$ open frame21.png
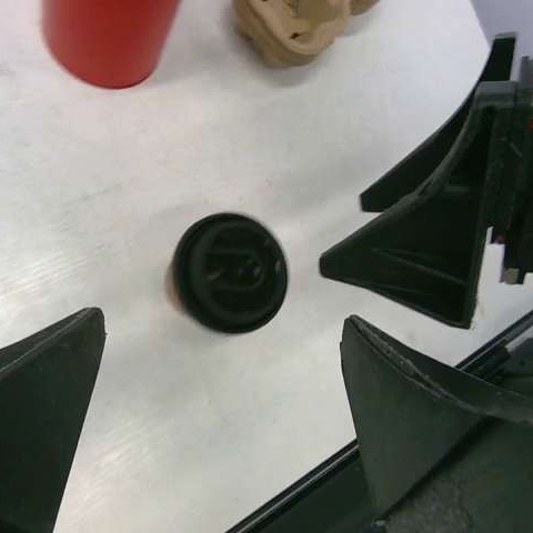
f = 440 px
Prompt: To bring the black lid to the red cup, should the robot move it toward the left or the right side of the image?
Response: left

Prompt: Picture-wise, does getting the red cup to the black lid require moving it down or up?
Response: down

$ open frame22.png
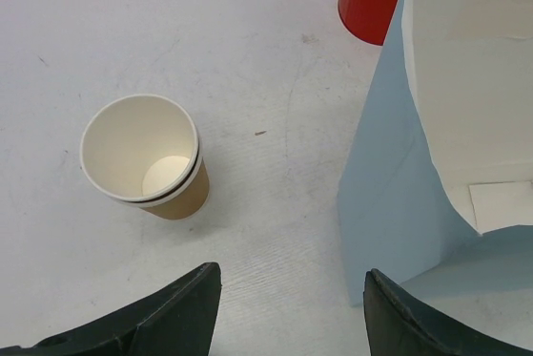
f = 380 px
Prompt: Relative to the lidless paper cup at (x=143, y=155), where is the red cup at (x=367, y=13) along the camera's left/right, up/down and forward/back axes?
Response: right 0.216 m, up 0.160 m, forward 0.046 m

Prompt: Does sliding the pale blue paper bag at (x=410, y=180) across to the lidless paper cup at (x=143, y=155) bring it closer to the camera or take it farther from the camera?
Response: farther

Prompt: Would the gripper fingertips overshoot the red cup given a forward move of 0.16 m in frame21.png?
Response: no

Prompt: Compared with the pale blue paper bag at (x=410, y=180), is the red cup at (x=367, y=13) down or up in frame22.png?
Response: up

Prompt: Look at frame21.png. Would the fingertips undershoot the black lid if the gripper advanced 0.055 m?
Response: yes

